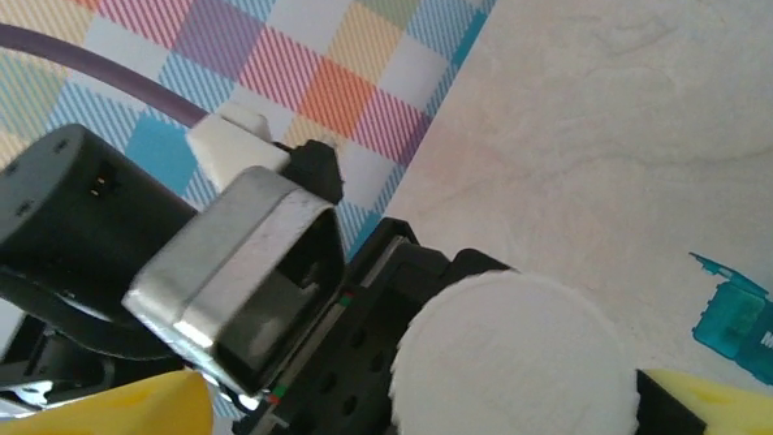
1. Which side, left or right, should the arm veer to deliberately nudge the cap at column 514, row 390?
right
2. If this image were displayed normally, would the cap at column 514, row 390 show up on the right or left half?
right
